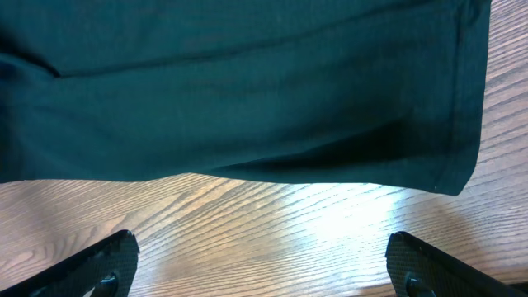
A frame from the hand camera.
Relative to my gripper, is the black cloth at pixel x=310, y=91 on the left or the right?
Right
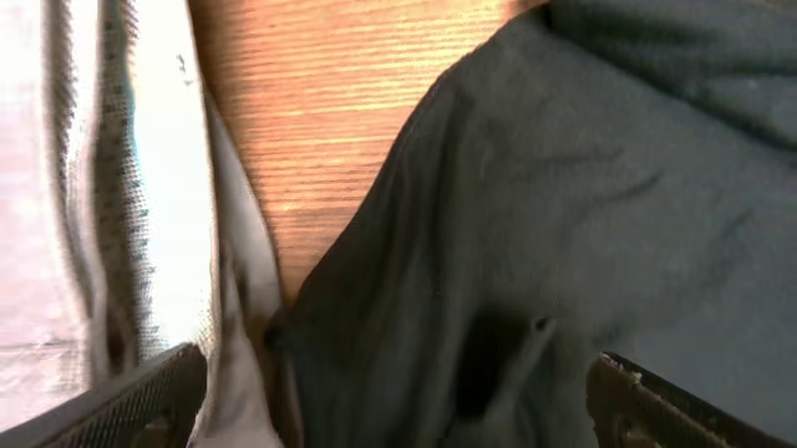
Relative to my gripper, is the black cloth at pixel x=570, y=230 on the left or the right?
Right
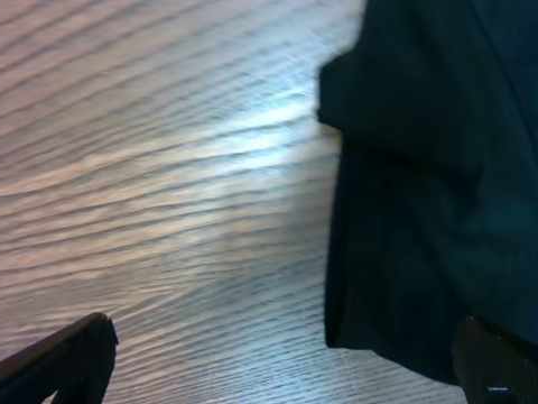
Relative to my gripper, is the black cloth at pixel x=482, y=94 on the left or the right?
Right
